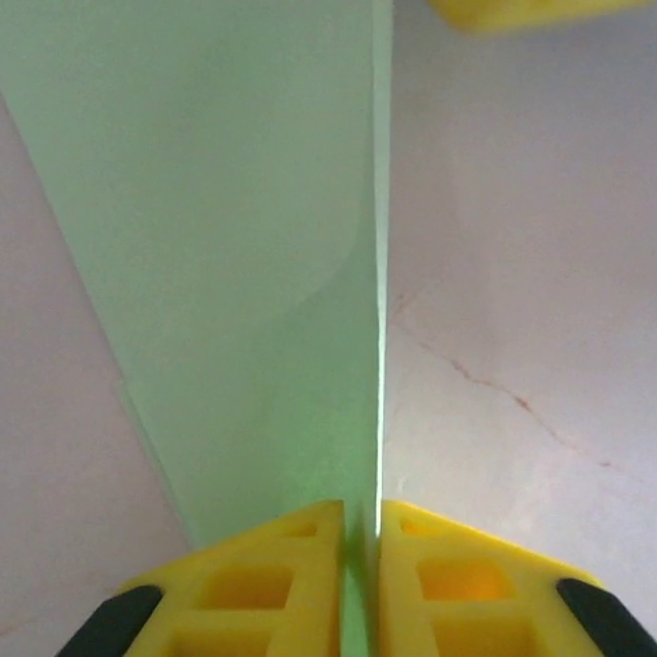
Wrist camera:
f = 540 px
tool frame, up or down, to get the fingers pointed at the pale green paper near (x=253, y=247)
Up

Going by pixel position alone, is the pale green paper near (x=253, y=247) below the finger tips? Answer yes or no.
No

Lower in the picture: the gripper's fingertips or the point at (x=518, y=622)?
The point at (x=518, y=622)

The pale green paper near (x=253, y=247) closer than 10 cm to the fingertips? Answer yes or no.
Yes

